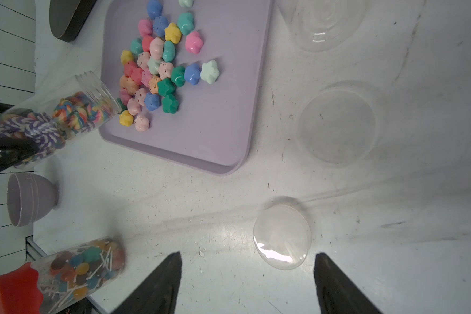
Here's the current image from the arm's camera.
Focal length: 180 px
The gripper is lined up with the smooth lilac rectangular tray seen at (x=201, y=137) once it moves 6 centimeters to the left and 1 centimeter up.
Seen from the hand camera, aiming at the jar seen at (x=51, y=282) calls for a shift down.
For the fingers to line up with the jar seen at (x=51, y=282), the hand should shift 26 centimeters to the left.
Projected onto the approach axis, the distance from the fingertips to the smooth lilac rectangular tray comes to 15 centimeters.
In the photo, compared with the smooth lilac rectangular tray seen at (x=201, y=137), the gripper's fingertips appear lower.
